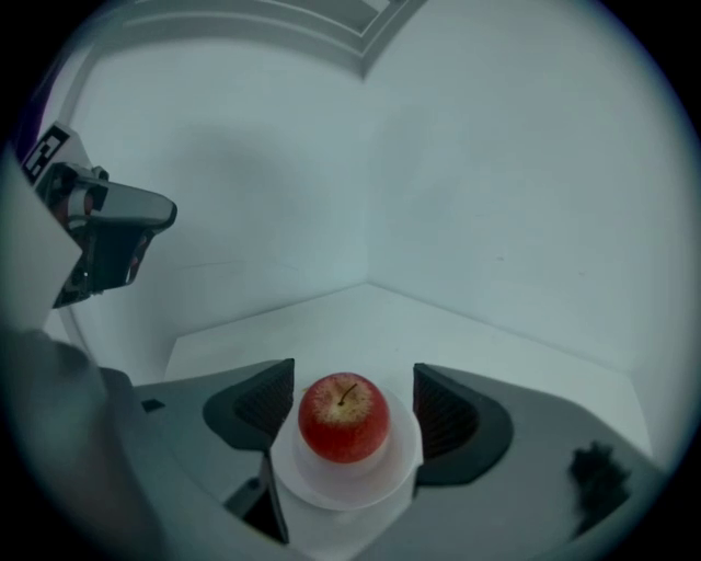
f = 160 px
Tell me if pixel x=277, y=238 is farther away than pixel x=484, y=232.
Yes
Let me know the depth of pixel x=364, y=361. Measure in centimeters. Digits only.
25.6
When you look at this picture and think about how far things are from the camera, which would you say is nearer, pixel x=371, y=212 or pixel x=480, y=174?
pixel x=480, y=174
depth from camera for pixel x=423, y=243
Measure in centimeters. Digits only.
41.2
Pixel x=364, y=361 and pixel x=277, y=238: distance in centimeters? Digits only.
35.8
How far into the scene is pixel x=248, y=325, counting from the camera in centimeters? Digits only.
35.2
